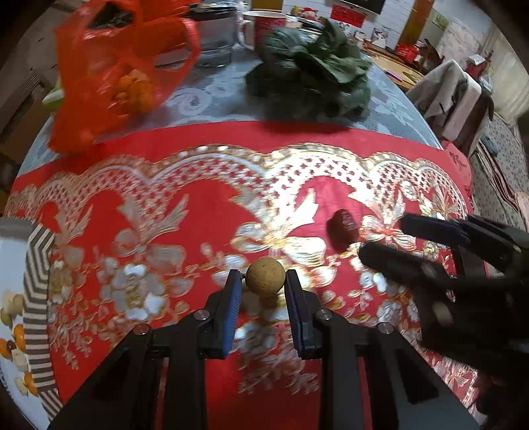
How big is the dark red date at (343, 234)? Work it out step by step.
Physical span ≈ 2.7 cm
Endpoints: (332, 215), (350, 245)
Span in the image = √((350 - 332)² + (245 - 215)²) = 35 px
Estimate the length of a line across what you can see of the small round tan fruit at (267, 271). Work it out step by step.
Physical span ≈ 2.3 cm
Endpoints: (257, 294), (273, 258)
Span in the image = √((273 - 257)² + (294 - 258)²) = 39 px
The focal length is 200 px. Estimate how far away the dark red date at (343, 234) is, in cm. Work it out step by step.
Depth = focal length · physical span / span in the image = 200 · 2.7 / 35 = 15.4 cm
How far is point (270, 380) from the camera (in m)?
0.111
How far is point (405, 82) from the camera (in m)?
1.111
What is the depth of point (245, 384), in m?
0.109
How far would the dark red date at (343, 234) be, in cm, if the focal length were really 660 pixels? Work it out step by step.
Depth = focal length · physical span / span in the image = 660 · 2.7 / 35 = 50.9 cm
